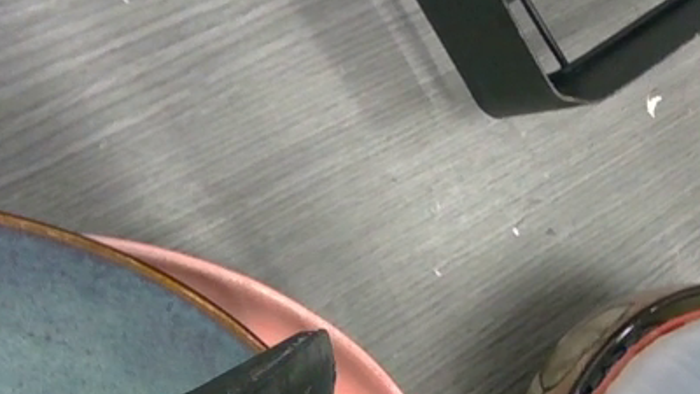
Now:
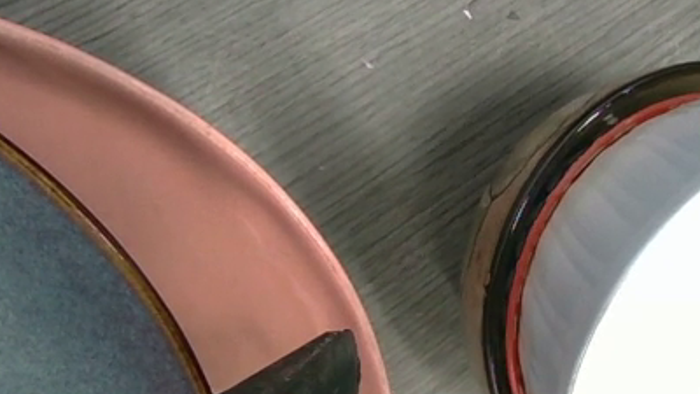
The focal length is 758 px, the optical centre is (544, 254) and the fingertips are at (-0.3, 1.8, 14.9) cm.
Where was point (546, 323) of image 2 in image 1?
out of view
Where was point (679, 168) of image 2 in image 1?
out of view
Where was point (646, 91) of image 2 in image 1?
[667, 309]
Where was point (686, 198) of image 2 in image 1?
out of view
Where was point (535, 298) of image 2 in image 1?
out of view
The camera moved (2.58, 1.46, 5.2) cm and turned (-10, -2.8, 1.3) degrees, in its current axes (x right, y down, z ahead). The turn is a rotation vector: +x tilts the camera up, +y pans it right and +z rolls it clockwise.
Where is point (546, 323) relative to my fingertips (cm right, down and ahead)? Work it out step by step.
Match in image 1: out of view, so can't triangulate
Estimated depth ~ 16.8 cm
Right of the camera = (x - centre x) * depth / focal length = (546 - 544) * 16.8 / 758 = 0.0 cm
Down from the camera = (y - centre y) * depth / focal length = (323 - 254) * 16.8 / 758 = 1.5 cm
Offset = (right, down, depth) - fingertips = (0.0, 1.5, 16.8) - (-0.3, 1.8, 14.9) = (0.3, -0.3, 1.9) cm
Between the fingers? maybe
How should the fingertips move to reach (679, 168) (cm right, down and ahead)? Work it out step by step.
Match in image 1: out of view, so can't triangulate
Estimated depth ~ 15.6 cm
Right of the camera = (x - centre x) * depth / focal length = (679 - 544) * 15.6 / 758 = 2.8 cm
Down from the camera = (y - centre y) * depth / focal length = (168 - 254) * 15.6 / 758 = -1.8 cm
Offset = (right, down, depth) - fingertips = (2.8, -1.8, 15.6) - (-0.3, 1.8, 14.9) = (3.1, -3.6, 0.7) cm
Between the fingers? no
